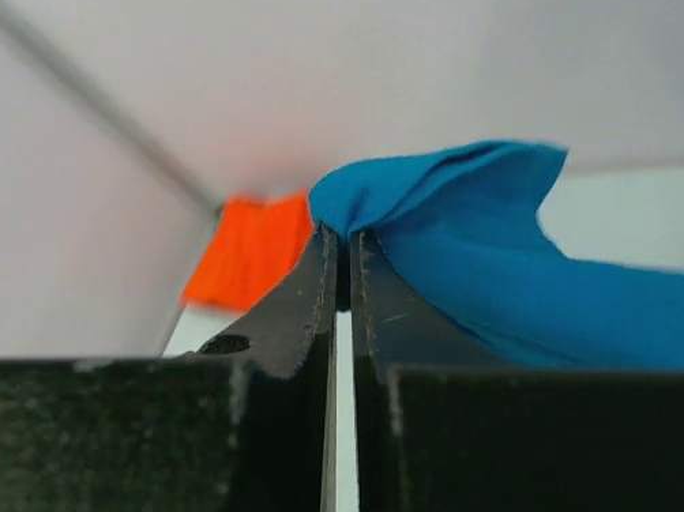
Tell me the distance from the viewpoint to pixel column 572, row 471. Reply in plain English.
The distance from the camera to pixel column 572, row 471 is 3.6 cm.
Could you estimate how far pixel column 651, row 244 is from the camera? Reply in plain English.
The scene depth at pixel column 651, row 244 is 57.8 cm.
Please tell me the depth of pixel column 81, row 268 as seen from the camera. Reply in plain English.
From the look of it, pixel column 81, row 268 is 92.2 cm from the camera.
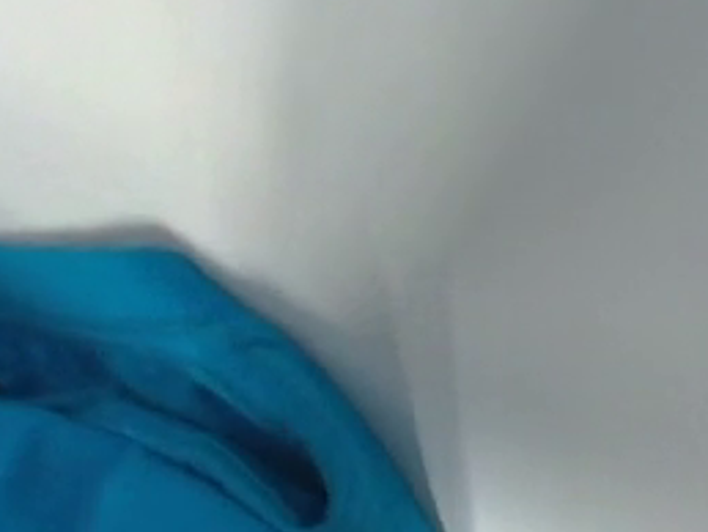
Tell me the distance from the viewpoint to pixel column 531, row 256. Reply in plain English.
The distance from the camera to pixel column 531, row 256 is 13.8 cm.
Could you estimate how far pixel column 144, row 100 is from the camera? Reply in plain English.
The scene depth at pixel column 144, row 100 is 16.7 cm.
Please tell me the depth of pixel column 478, row 261 as seen from the camera. Reply in plain English.
From the look of it, pixel column 478, row 261 is 14.3 cm from the camera.
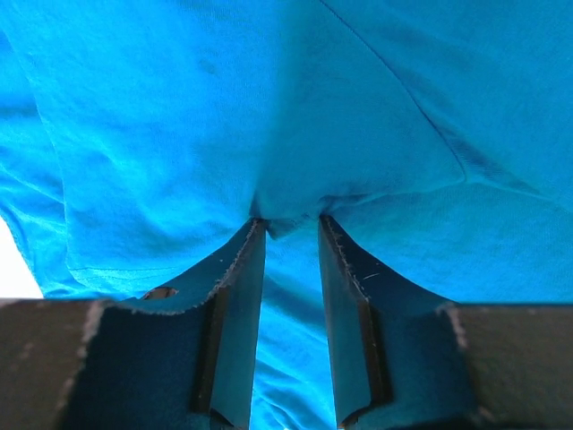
Tell me the distance from the viewpoint to pixel column 481, row 262. Reply in plain English.
The distance from the camera to pixel column 481, row 262 is 14.5 cm.
Could you estimate how far pixel column 338, row 262 is from the camera? Reply in plain English.
The scene depth at pixel column 338, row 262 is 10.0 cm.
Please tell me the depth of pixel column 540, row 233 as seen from the camera. Reply in plain English.
From the look of it, pixel column 540, row 233 is 13.0 cm from the camera.
